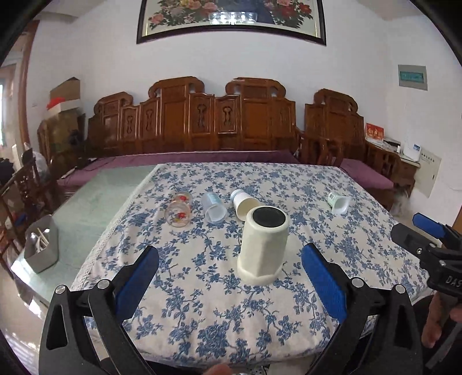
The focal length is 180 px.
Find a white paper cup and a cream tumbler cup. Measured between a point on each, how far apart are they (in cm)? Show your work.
White paper cup: at (244, 202), depth ≈ 45.5 cm
Cream tumbler cup: at (265, 233), depth ≈ 25.1 cm
Gap in the image plane ≈ 4.2 cm
Depth gap = 45.5 - 25.1 = 20.4 cm
Straight-line distance = √(gap in the image plane² + depth gap²) = √(4.2² + 20.4²) = 20.8 cm
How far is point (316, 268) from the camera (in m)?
0.09
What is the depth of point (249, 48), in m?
1.16
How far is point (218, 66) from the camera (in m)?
1.25
